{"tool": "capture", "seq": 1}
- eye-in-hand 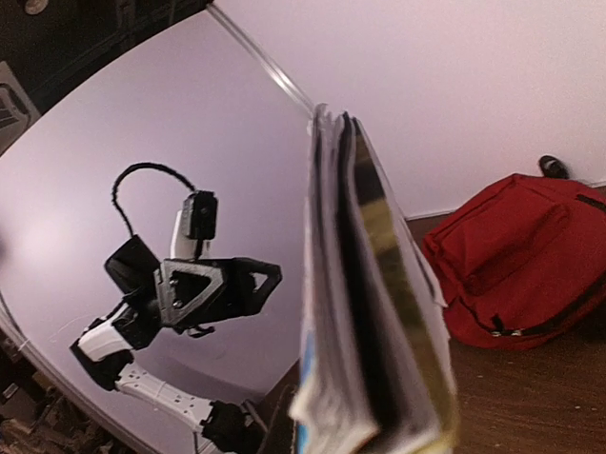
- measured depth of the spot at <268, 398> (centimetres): 73.0
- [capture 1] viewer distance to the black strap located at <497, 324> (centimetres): 36.9
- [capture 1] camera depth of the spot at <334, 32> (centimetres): 69.5
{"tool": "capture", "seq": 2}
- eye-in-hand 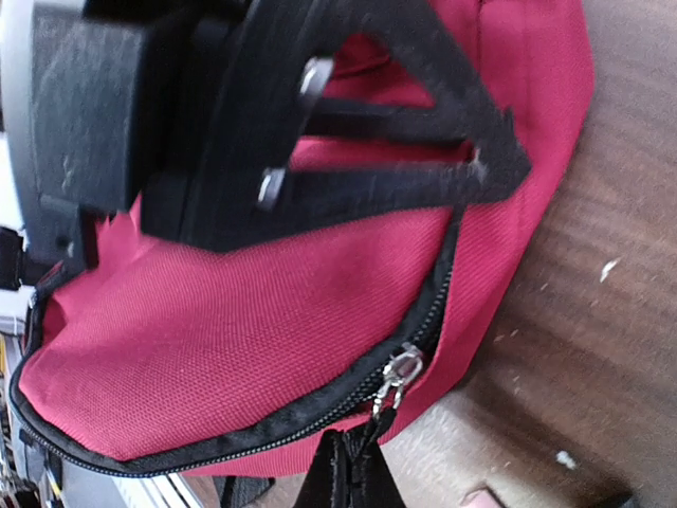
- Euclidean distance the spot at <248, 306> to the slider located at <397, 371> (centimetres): 4.5
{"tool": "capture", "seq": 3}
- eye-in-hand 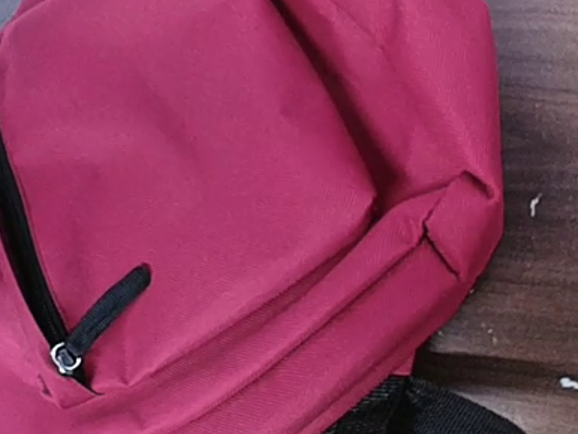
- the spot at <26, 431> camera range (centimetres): 21.9
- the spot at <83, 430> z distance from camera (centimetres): 20.5
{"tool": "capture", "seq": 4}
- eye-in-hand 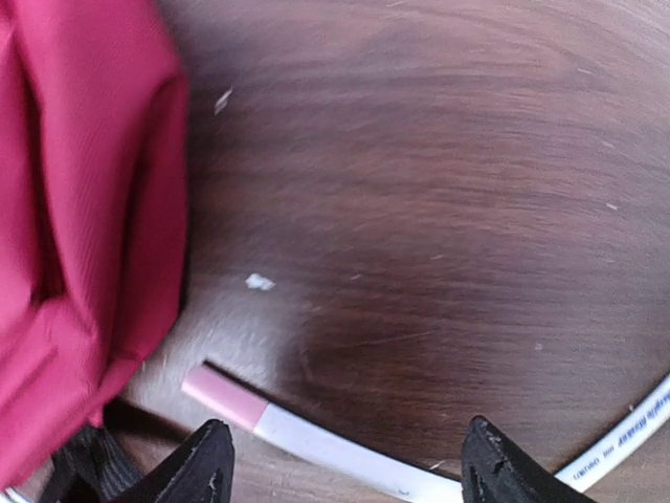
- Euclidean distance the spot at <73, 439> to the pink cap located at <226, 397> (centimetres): 7.3
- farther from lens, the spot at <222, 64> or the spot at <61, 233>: spot at <222, 64>
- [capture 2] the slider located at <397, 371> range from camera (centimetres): 9.0
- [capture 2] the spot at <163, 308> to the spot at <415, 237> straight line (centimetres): 8.3
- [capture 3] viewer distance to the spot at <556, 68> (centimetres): 17.9
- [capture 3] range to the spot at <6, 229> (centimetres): 21.3
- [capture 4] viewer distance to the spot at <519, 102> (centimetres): 11.0
